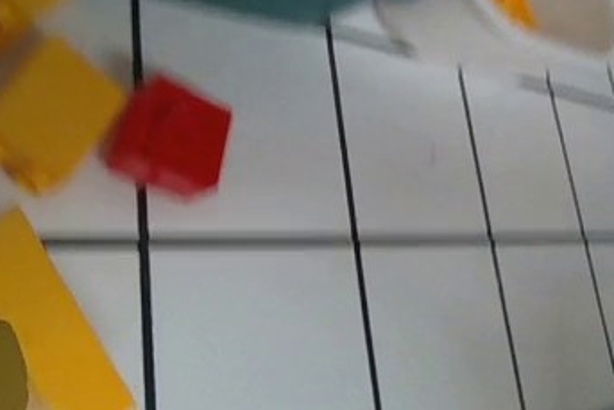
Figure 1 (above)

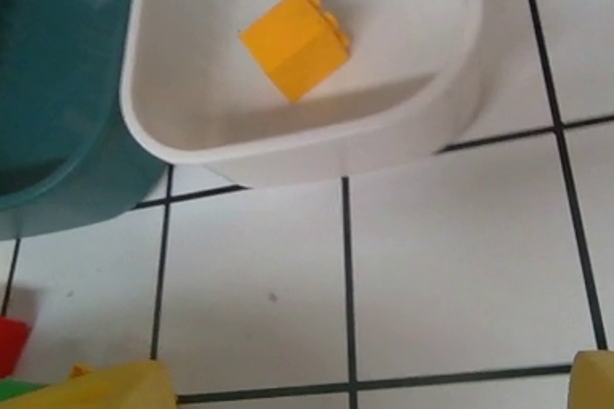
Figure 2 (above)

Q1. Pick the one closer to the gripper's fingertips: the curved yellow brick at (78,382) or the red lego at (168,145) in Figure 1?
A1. The curved yellow brick

